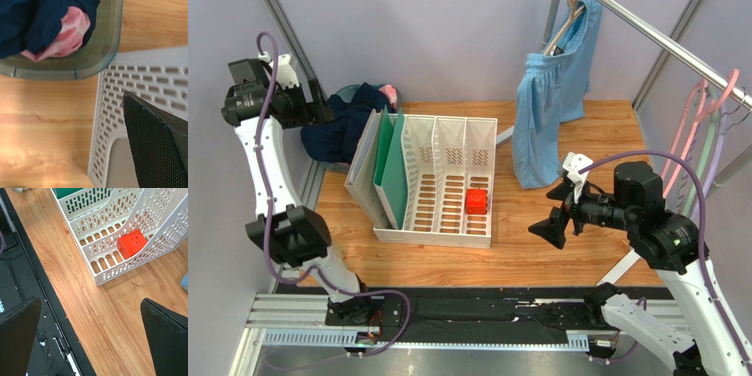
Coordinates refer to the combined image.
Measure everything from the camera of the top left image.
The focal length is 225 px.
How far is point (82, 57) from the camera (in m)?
0.415
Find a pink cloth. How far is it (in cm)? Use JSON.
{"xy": [70, 32], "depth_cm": 35.9}
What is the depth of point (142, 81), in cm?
29.8
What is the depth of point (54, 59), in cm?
41.3
